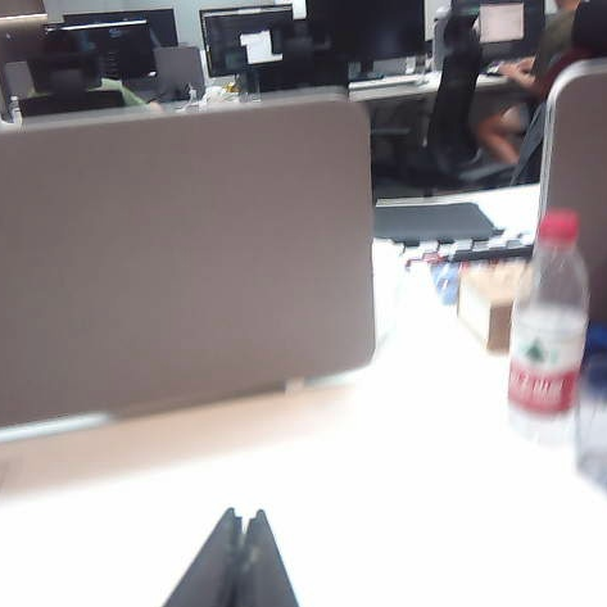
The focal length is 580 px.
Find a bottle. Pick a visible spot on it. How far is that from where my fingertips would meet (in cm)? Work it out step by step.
Where the fingertips would meet: pixel (246, 533), depth ≈ 9.6 cm
Bottle: pixel (548, 321), depth ≈ 56.6 cm
Ahead = object depth - fingertip depth = 56.6 - 9.6 = 47.0 cm
Right of the fingertips ≈ 24.8 cm
Down from the fingertips ≈ -2.2 cm
Distance = √(ahead² + right² + down²) = √(47.0² + 24.8² + (-2.2)²) = 53.2 cm
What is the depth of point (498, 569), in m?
0.465
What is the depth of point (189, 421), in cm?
68.8
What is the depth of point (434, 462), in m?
0.587
